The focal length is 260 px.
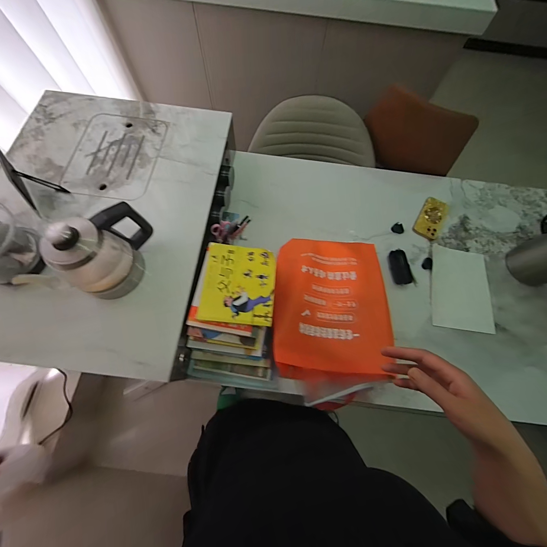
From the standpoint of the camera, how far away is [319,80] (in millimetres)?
1165

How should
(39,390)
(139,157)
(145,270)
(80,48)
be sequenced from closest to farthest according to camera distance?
(145,270), (139,157), (80,48), (39,390)

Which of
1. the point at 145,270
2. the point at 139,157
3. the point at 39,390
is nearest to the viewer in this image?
the point at 145,270

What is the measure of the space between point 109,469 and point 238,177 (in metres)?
1.42

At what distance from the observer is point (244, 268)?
62.8 cm

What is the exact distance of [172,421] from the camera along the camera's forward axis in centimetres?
134.9

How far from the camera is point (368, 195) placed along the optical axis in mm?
849

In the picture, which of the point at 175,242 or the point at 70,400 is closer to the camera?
the point at 175,242

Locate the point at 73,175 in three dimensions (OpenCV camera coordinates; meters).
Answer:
(-0.561, -0.275, 0.725)

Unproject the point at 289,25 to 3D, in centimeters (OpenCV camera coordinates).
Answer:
(6.7, -104.5, 109.2)

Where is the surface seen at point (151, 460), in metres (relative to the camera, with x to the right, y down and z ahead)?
(-0.594, 0.915, 1.263)

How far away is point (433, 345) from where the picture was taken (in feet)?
2.57

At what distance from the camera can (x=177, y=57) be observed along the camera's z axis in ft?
4.00

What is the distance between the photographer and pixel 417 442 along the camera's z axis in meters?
1.19

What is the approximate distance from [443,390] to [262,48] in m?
1.46

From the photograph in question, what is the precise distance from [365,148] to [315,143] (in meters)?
0.19

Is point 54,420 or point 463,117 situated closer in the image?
point 463,117

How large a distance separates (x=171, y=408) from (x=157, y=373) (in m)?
0.99

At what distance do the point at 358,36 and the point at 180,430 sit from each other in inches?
77.97

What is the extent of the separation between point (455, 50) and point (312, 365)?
4.360 ft

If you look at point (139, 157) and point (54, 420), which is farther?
point (54, 420)

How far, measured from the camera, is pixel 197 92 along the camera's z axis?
1328mm

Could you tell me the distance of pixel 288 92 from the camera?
125.3cm
